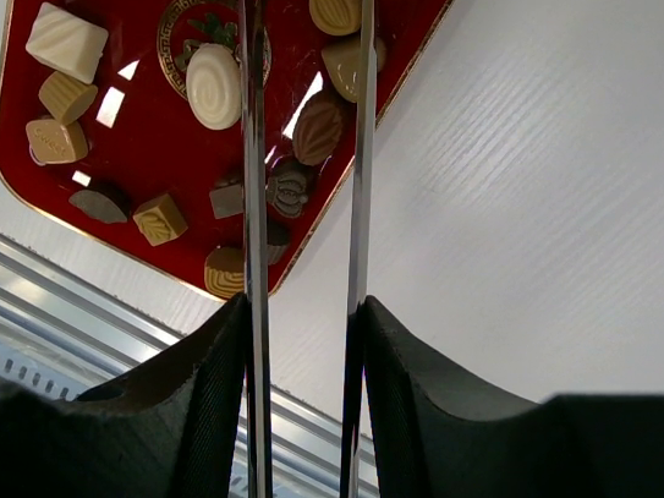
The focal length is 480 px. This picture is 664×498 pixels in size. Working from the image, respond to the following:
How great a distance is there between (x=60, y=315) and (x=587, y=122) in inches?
13.14

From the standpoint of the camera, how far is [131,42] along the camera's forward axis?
0.220m

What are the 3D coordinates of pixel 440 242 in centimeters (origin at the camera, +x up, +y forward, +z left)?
(0.3, 26.1, -5.9)

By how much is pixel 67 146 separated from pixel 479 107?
0.205 meters

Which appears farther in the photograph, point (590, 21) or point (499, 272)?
point (499, 272)

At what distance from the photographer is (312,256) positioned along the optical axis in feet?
0.896

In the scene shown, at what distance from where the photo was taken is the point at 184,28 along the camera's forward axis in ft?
0.705

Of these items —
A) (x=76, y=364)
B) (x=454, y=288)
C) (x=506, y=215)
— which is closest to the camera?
(x=506, y=215)

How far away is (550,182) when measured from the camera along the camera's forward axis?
0.237 m

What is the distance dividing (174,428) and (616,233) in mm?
251

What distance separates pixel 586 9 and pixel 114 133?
0.226 meters

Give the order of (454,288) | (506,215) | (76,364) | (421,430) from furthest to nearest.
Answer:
1. (76,364)
2. (454,288)
3. (506,215)
4. (421,430)

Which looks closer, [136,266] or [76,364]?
[136,266]

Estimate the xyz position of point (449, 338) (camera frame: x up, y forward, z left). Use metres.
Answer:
(-0.054, 0.293, -0.071)

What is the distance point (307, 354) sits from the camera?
1.024ft

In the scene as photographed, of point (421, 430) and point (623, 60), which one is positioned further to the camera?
point (623, 60)

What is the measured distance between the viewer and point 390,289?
27.9 cm

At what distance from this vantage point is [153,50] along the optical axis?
0.221 metres

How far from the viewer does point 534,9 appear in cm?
20.0

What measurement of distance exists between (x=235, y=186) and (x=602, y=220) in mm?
184

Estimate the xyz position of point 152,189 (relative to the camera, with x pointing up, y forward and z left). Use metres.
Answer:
(0.033, 0.258, 0.099)

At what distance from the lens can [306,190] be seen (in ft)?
0.766

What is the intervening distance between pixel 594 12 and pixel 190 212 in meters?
0.212
